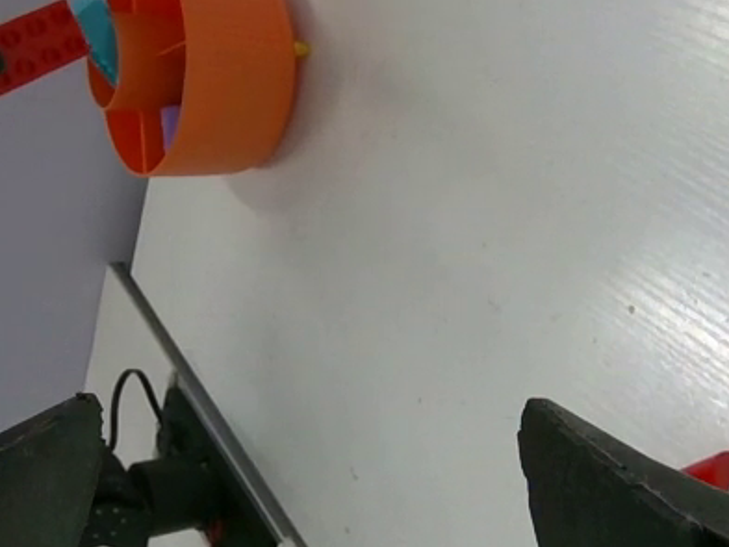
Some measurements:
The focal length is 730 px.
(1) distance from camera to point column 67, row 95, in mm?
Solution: 669 mm
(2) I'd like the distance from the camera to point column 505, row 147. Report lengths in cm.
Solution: 36.4 cm
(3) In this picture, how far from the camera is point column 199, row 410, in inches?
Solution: 24.2 in
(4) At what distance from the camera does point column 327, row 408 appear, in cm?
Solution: 48.4 cm
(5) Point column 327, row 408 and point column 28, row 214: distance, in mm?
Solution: 408 mm
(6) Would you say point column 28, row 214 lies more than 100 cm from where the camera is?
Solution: Nope
